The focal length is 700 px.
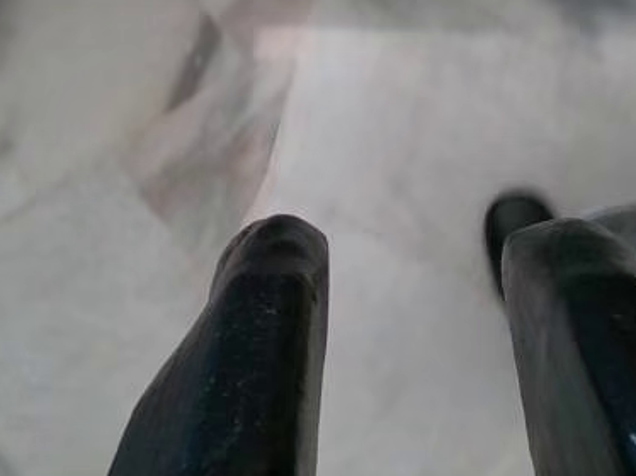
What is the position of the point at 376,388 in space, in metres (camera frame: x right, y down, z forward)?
(0.055, 0.140, 0.647)

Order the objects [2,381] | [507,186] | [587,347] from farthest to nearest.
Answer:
[2,381], [507,186], [587,347]

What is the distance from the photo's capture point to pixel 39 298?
712 millimetres

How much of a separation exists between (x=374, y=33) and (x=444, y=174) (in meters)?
0.14

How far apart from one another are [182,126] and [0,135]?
0.638 feet

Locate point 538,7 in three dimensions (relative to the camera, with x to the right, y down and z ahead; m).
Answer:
(0.195, -0.205, 0.589)

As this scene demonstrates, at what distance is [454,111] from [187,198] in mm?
267

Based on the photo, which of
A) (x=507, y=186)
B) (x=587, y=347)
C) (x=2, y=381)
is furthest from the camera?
(x=2, y=381)

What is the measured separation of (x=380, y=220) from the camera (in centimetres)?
63.2

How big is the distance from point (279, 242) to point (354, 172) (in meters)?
0.55

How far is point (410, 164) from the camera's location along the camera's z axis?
62.1cm

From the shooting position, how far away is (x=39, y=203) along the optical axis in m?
0.70

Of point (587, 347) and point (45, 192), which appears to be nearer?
point (587, 347)

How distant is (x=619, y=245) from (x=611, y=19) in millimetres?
578

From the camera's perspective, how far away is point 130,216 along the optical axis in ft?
2.25

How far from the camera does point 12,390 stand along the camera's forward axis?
28.57 inches

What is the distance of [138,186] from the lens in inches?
26.80

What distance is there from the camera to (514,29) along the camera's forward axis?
594 millimetres

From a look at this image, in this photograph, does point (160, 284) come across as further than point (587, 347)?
Yes

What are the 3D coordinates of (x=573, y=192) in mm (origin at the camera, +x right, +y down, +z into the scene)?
(227, -40, 595)

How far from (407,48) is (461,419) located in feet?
1.13

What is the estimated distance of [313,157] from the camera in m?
0.64
